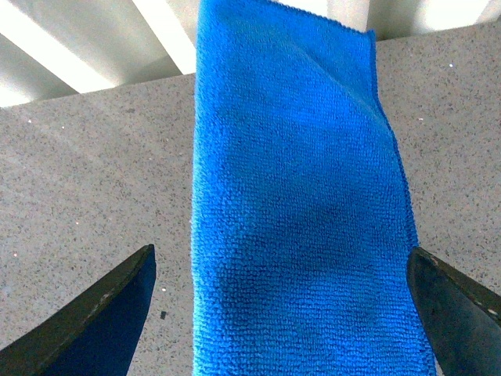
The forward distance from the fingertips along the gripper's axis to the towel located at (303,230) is 3.7 centimeters.
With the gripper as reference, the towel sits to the right.
